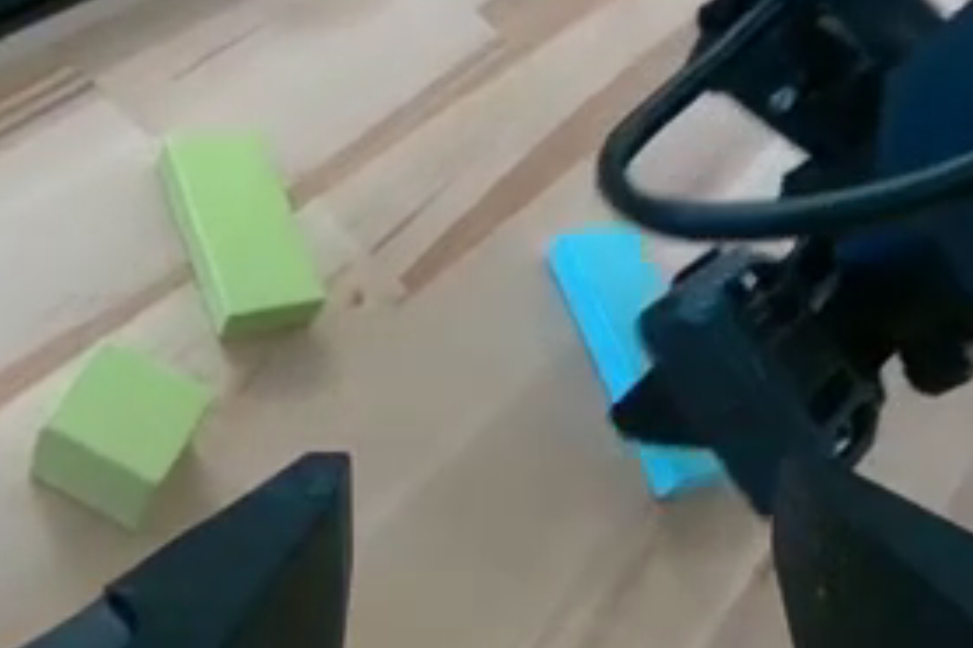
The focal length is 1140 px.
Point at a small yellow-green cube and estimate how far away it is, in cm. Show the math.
Location: (127, 415)
Endpoints: (78, 502), (156, 362)
Size in pixels = √((156 − 78)² + (502 − 362)²) = 160 px
True size ≈ 3.9 cm
Distance = focal length × true size ÷ size in pixels = 1140 × 3.9 ÷ 160 = 27.8 cm
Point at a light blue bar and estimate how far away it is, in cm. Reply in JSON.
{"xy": [607, 281], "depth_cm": 36.9}
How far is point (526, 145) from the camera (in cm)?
40.2
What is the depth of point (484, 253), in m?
0.37
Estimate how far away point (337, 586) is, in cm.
9.5
